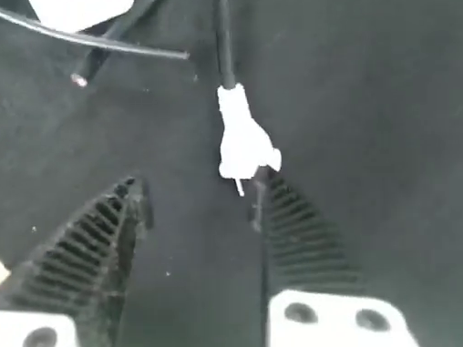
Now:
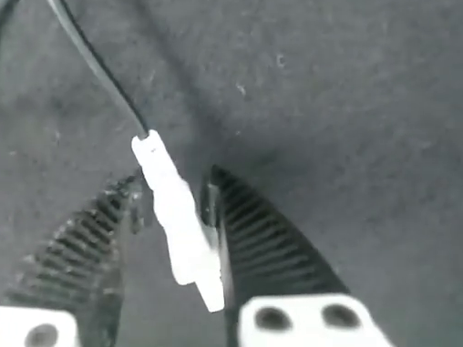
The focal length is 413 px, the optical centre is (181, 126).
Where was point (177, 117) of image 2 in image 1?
[279, 79]
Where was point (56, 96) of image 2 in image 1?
[197, 46]
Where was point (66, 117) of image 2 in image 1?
[198, 65]
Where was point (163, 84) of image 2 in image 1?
[278, 51]
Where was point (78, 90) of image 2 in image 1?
[215, 45]
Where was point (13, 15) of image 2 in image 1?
out of view
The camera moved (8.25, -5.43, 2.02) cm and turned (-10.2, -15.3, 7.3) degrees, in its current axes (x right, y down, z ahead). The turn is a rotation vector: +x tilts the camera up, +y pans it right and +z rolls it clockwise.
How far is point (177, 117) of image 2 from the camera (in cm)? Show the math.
Match in image 1: (279, 79)
Lens distortion: small
Corrected for the turn = (279, 79) rotated by (10.2, 15.3, -7.3) degrees = (401, -30)
Parallax in x = 401 - 177 = 224 px
Pixels from centre = 401 - 181 = 220 px
Depth = (focal length * move right - pixels from centre * move ahead) / parallax = (413 * 8.25 - 220 * 2.02) / 224 = (3407.25 - 444.4) / 224 = 2962.85 / 224 = 13.2 cm
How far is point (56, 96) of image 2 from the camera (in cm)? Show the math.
Match in image 1: (197, 46)
Lens distortion: small
Corrected for the turn = (197, 46) rotated by (10.2, 15.3, -7.3) degrees = (299, -49)
Parallax in x = 299 - 56 = 243 px
Pixels from centre = 299 - 181 = 118 px
Depth = (focal length * move right - pixels from centre * move ahead) / parallax = (413 * 8.25 - 118 * 2.02) / 243 = (3407.25 - 238.36) / 243 = 3168.89 / 243 = 13.0 cm
